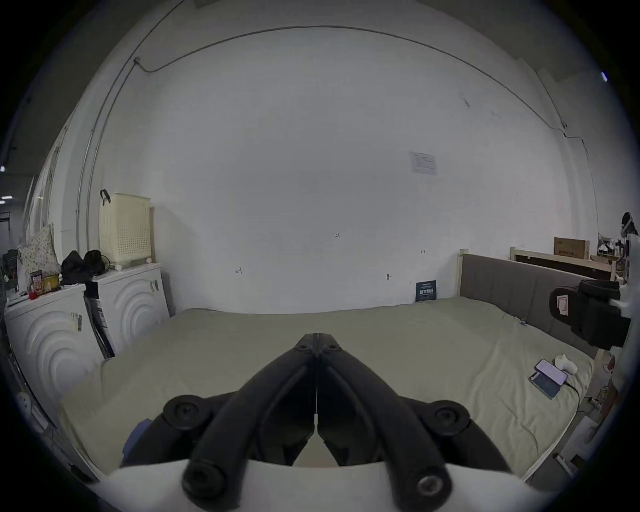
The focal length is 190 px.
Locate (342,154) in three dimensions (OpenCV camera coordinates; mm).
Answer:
(138, -655, 1097)

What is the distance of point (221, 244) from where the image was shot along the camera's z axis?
1.13 m

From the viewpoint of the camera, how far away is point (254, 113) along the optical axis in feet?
3.43

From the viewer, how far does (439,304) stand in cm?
105.8

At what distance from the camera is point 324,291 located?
117.2 cm

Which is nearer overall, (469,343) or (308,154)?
(469,343)

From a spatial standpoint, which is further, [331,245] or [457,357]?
[331,245]

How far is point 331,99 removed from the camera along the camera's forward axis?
1.04 meters

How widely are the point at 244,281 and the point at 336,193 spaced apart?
811 mm

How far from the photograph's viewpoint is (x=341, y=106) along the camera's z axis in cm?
105.4

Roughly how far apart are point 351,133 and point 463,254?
45.61 inches

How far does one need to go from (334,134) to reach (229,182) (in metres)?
0.76

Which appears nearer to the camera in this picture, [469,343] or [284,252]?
[469,343]

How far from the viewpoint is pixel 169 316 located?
3.387 ft

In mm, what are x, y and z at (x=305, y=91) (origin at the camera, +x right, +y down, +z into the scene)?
(-113, -1215, 1033)

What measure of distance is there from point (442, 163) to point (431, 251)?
680 mm

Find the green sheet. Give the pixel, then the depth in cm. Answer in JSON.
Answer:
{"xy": [397, 332], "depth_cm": 80.1}

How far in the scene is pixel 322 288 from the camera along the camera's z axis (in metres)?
1.17
